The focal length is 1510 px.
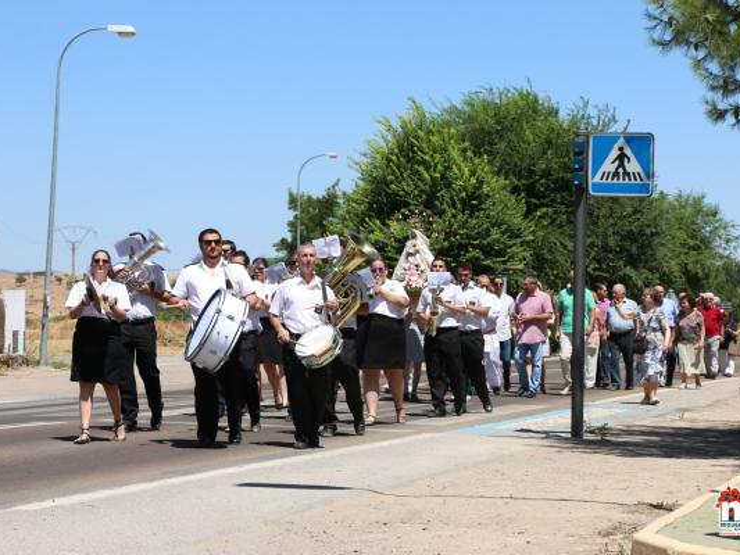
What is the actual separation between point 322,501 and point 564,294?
15.3 m

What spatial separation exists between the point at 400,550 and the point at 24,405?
14.7m

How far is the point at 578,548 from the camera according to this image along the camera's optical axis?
26.1 feet

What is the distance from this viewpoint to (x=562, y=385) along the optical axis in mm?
27827

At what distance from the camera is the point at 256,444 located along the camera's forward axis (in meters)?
14.1

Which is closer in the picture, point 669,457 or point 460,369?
point 669,457

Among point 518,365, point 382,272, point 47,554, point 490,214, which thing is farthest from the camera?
point 490,214

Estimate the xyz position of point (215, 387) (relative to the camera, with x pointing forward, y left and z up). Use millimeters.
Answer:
(13768, 1404, -1006)

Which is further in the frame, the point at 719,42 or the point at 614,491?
the point at 719,42

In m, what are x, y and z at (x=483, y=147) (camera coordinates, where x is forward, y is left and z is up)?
(63.05, -4.75, 5.41)

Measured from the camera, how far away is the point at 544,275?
199ft

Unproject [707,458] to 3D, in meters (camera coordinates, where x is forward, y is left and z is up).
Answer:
(13.00, -2.90, -1.56)

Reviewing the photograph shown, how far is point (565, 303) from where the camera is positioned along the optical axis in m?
24.4

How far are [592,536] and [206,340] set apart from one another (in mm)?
5512

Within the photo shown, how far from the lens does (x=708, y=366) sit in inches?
1218

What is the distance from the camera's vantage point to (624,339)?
25268mm

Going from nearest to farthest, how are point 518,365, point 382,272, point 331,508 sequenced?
point 331,508 → point 382,272 → point 518,365

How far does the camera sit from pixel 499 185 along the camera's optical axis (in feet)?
185

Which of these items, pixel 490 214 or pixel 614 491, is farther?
pixel 490 214

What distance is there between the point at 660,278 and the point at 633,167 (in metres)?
52.6

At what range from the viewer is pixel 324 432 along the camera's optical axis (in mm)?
15170

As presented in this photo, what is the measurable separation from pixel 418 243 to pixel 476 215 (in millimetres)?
35102

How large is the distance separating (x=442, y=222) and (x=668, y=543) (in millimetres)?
47896
